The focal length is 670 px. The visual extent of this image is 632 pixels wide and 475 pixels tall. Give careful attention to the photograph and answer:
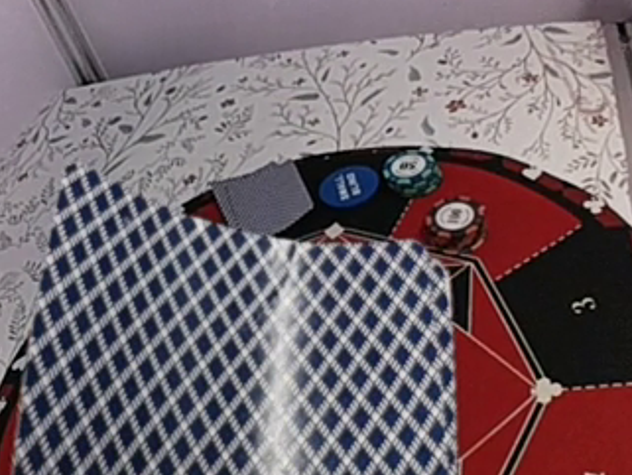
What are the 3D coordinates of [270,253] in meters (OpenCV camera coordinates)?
(-0.007, 0.002, 0.100)

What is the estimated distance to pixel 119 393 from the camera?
78 mm

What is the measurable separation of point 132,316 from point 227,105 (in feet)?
2.06

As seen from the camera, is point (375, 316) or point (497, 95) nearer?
point (375, 316)

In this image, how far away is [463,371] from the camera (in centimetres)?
37.6

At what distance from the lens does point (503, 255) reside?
1.417ft

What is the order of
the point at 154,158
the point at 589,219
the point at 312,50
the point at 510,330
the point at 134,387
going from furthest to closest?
the point at 312,50 → the point at 154,158 → the point at 589,219 → the point at 510,330 → the point at 134,387

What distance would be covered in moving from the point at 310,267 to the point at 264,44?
772 mm

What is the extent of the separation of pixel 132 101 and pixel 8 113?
0.18m

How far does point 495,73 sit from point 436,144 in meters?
0.11

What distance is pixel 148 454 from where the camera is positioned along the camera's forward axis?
0.08 m

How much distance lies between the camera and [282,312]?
94mm

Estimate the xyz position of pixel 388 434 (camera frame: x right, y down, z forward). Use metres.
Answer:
(0.010, 0.026, 0.086)

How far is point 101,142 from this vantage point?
2.347 feet

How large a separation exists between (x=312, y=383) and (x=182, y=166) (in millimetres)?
560

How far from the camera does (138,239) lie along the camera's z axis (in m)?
0.09

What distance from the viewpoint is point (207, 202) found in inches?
22.38

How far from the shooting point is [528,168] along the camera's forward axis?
485 millimetres

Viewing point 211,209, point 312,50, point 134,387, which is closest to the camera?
point 134,387

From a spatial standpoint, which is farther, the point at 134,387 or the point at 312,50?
the point at 312,50

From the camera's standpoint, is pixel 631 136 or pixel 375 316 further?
pixel 631 136

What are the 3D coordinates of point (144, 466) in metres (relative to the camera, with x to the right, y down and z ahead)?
(-0.020, 0.027, 0.074)
